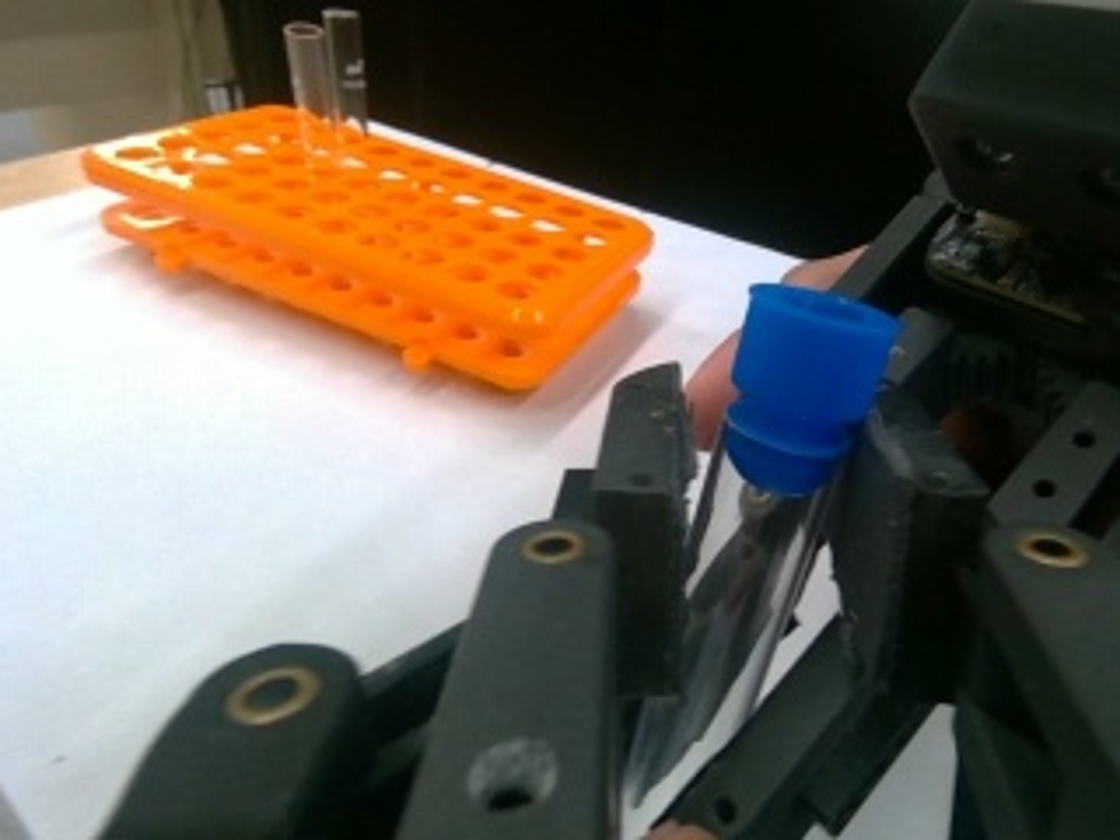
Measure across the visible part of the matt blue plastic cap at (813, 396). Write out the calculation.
Physical span: about 1.6 cm
Edge pixels: (733, 378), (870, 409)
Span in pixels = sqrt((870 - 733)^2 + (409 - 378)^2) = 140 px
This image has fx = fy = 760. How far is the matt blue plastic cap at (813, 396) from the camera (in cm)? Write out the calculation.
Depth = focal length * physical span / span in pixels = 760 * 1.6 / 140 = 8.7 cm
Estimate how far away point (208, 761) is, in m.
0.051
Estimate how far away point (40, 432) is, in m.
0.270
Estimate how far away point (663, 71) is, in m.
1.062
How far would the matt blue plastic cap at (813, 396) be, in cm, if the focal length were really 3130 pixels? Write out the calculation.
Depth = focal length * physical span / span in pixels = 3130 * 1.6 / 140 = 35.8 cm
